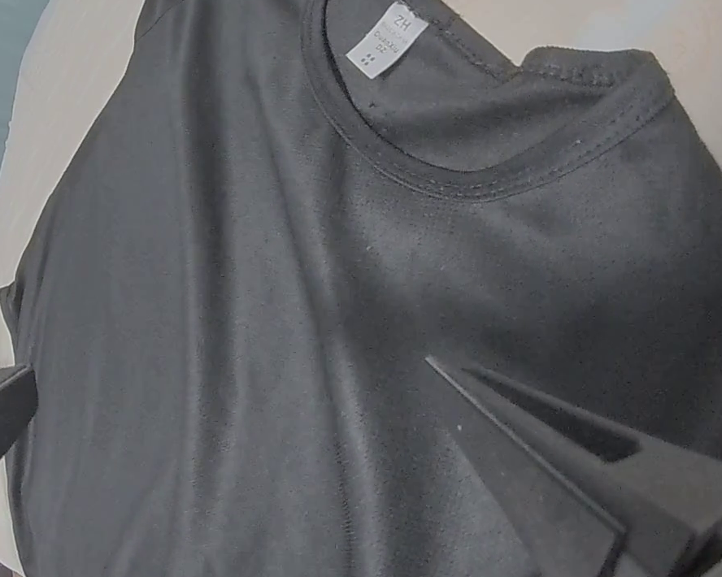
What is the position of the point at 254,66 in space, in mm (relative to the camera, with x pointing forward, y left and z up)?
(198, 52, 117)

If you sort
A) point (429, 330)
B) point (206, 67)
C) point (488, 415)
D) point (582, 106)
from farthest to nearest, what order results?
point (206, 67) > point (429, 330) > point (582, 106) > point (488, 415)

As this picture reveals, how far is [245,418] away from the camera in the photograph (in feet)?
0.62

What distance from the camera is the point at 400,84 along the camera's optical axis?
0.15m

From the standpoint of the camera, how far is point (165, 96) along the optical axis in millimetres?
246

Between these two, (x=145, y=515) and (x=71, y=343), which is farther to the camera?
(x=71, y=343)

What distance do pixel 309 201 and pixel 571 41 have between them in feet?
0.37

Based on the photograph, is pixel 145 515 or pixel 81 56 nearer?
pixel 145 515

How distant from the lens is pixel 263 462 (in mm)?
181

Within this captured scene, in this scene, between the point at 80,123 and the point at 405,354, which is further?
the point at 80,123

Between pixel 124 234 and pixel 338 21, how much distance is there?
211 mm

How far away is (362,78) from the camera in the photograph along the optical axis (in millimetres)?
160

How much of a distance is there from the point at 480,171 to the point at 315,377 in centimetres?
9.5

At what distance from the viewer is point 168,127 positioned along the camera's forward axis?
240mm

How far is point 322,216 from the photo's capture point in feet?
0.56

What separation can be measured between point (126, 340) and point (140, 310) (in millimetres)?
26

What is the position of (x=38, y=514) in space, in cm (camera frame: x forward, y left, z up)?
(33.0, 28.7, -25.0)

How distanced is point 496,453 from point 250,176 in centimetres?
16.4

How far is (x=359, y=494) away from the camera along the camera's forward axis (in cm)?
15.3

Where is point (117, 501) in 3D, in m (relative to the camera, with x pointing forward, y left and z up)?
(0.248, 0.147, -0.153)

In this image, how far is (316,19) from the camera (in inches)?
6.84

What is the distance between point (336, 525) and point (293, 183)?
13.7 centimetres

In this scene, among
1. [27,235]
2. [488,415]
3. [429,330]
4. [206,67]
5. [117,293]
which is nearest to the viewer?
[488,415]
